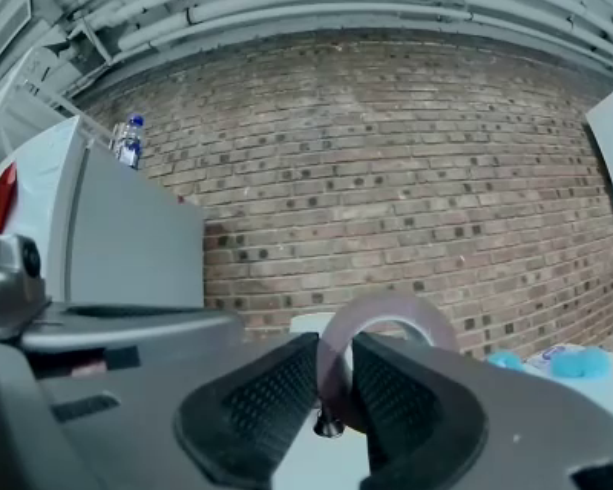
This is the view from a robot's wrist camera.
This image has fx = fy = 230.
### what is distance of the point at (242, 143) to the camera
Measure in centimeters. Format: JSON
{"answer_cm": 93.2}

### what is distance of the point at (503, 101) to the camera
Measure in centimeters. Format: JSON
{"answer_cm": 79.7}

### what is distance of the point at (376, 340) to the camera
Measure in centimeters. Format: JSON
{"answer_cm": 10.0}

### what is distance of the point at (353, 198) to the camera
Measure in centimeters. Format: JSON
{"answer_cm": 83.9}

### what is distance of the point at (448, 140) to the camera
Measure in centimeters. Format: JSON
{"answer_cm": 81.5}

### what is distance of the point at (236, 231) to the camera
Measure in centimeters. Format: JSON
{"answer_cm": 88.3}

